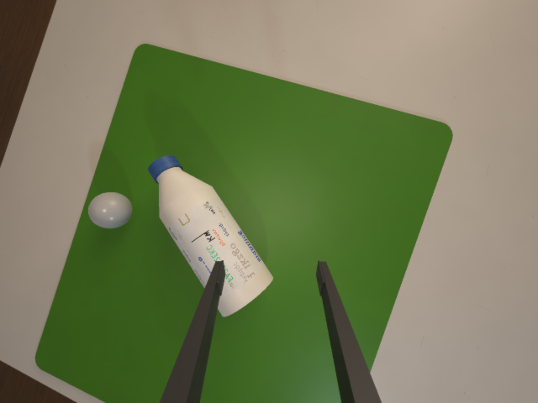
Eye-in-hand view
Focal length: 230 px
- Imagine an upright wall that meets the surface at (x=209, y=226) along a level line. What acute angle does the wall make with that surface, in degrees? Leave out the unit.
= 59
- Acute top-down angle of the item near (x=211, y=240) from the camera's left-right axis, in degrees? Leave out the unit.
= 55
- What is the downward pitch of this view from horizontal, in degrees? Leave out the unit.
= 83
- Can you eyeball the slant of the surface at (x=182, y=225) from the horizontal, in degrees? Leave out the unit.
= 7
